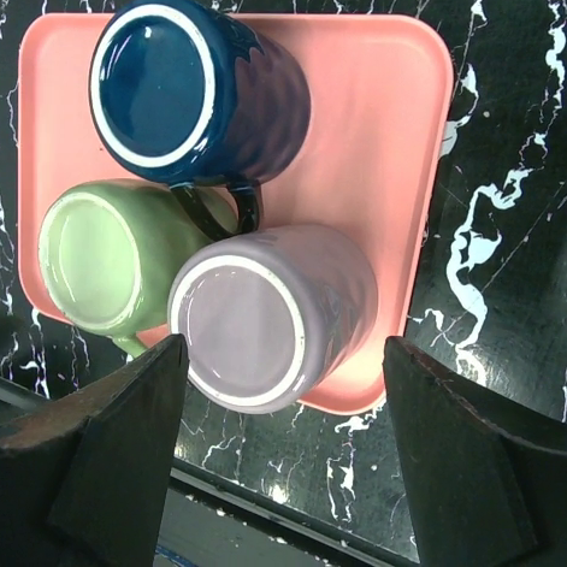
<question>how far is the hand from the blue mug at the finger tips
(in m)</question>
<answer>0.118 m</answer>
<question>how far is the hand from the pink tray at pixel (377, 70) at the finger tips
(in m)</question>
<answer>0.173 m</answer>
